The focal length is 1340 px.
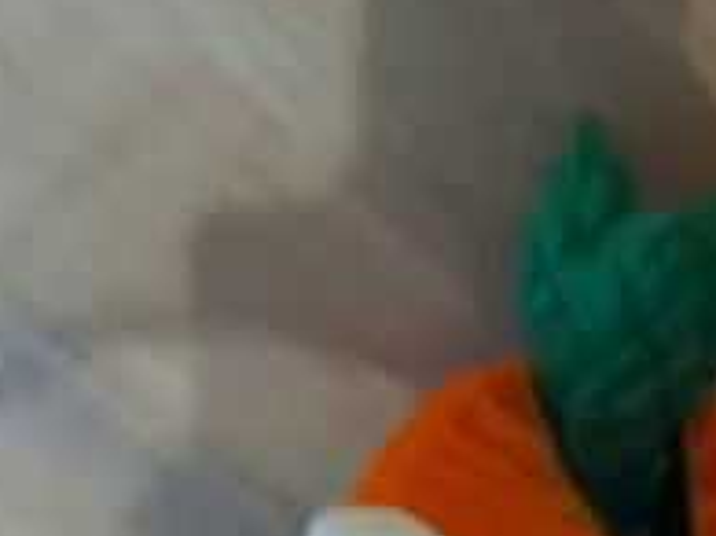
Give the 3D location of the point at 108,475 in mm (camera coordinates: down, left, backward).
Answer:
(33, 40, -211)

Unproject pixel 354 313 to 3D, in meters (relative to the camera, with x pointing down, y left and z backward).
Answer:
(0.007, 0.001, -0.202)

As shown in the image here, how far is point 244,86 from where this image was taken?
7.15 inches

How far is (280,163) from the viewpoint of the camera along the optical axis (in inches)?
7.39

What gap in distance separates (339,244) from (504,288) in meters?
0.026

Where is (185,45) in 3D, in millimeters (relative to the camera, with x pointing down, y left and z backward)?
(-29, 23, -178)

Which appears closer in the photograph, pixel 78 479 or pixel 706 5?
pixel 706 5

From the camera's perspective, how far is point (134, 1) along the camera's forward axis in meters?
0.174

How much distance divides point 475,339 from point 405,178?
30mm

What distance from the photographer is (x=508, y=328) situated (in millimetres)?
206

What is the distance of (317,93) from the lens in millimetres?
183

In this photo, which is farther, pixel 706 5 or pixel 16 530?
pixel 16 530

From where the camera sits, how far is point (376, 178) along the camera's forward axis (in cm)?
19.1

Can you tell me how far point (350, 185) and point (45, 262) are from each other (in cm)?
4.5

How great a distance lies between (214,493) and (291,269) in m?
0.044

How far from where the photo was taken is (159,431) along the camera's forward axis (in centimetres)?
20.8

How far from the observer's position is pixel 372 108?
18.5 centimetres

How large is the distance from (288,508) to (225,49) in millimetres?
80

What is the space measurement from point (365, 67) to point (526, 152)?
0.088 ft

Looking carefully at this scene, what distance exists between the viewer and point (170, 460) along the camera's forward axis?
21.2 centimetres
